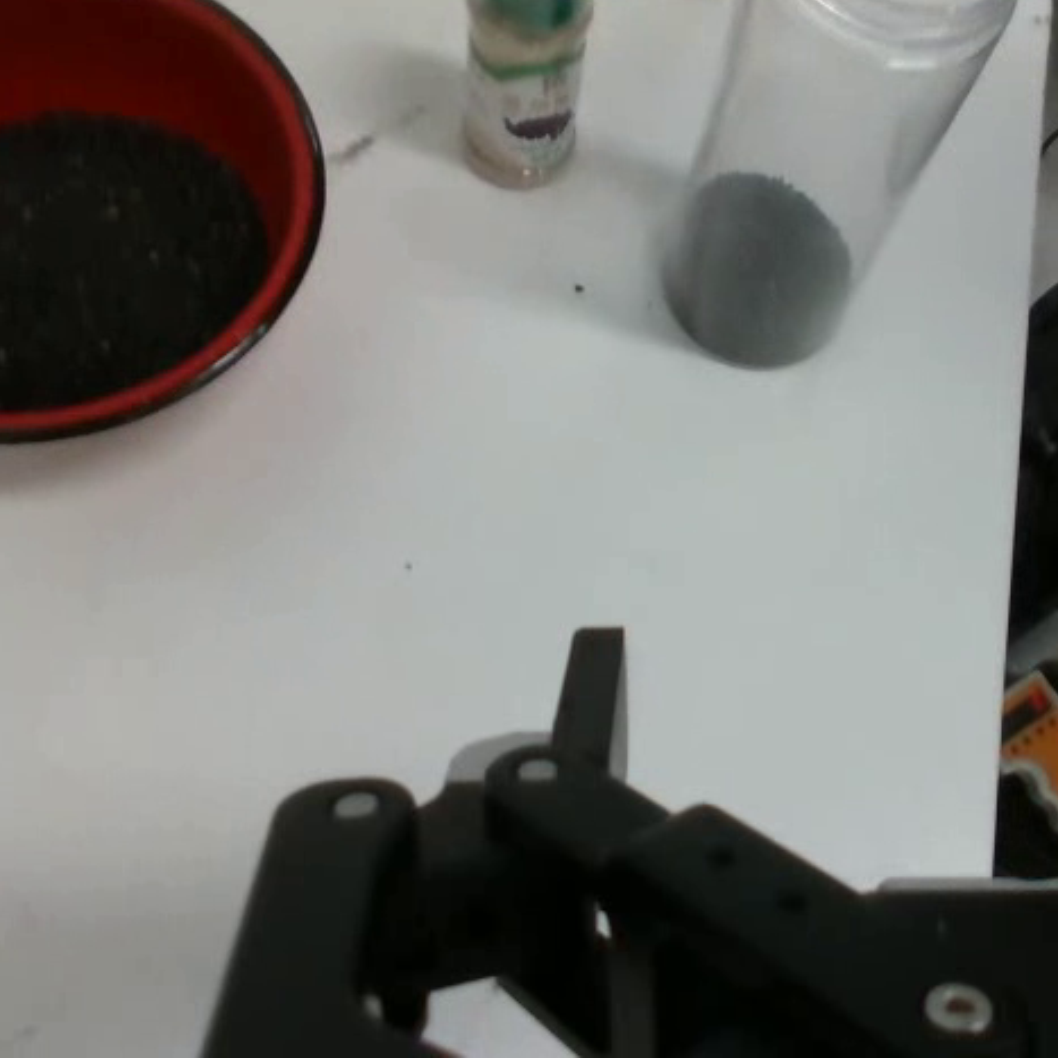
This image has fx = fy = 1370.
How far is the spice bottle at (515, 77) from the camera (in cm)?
42.9
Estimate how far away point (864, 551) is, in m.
0.446
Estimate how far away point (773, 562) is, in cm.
44.0
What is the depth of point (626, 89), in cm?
49.2
